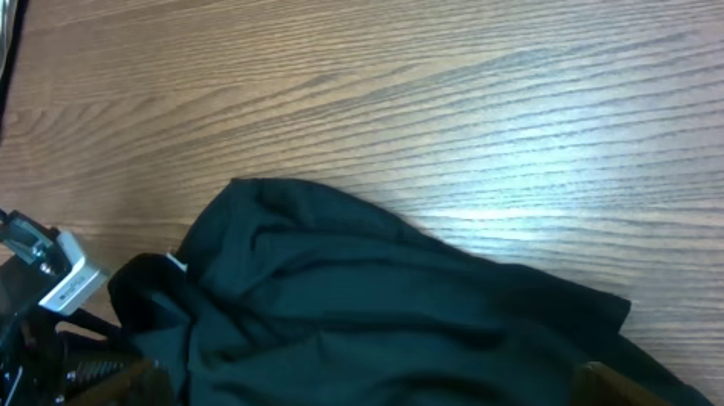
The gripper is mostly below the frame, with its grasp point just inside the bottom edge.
To line the gripper up with the dark cloth seen at (384, 351), it needs to move 11 mm to the right.
Ignoring sideways offset, the dark cloth seen at (384, 351) is ahead of the fingertips along the approach axis by 228 mm.
